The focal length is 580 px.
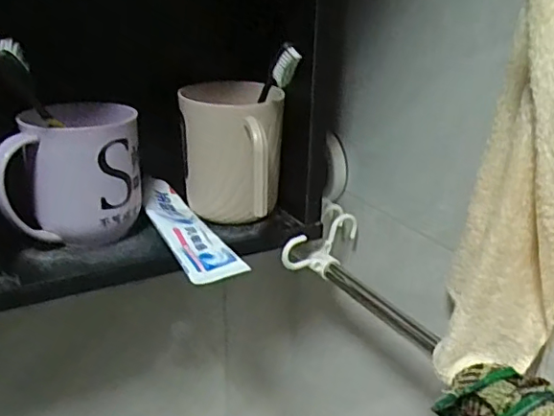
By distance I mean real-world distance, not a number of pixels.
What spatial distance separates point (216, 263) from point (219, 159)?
3.45 inches

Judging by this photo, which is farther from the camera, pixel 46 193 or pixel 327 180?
pixel 327 180

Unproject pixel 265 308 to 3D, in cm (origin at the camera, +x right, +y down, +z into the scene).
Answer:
(-1.4, 11.5, 66.3)

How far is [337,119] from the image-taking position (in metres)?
0.542

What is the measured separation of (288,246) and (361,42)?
0.614ft

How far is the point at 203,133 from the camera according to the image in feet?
1.485

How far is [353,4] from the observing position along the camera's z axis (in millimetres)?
492

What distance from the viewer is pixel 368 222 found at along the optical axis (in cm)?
54.3

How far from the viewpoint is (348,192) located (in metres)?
0.552

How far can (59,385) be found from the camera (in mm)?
601

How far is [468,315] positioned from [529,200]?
0.083 metres

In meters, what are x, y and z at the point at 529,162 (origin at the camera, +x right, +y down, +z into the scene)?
(0.138, -0.025, 0.315)

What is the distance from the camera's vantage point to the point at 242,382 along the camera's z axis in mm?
697

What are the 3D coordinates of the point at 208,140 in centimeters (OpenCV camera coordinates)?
(-5.4, -5.3, 45.4)

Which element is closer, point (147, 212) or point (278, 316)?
point (147, 212)

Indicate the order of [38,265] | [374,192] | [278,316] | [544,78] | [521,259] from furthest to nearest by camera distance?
[278,316] > [374,192] > [38,265] > [521,259] > [544,78]

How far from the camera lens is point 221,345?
655mm

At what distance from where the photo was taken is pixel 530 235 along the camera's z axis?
33.0 centimetres

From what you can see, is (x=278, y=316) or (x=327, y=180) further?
(x=278, y=316)

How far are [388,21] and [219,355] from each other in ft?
1.330

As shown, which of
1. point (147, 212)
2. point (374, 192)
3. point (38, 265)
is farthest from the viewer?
point (374, 192)

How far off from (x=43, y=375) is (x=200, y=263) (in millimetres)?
276

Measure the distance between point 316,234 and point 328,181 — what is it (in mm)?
74
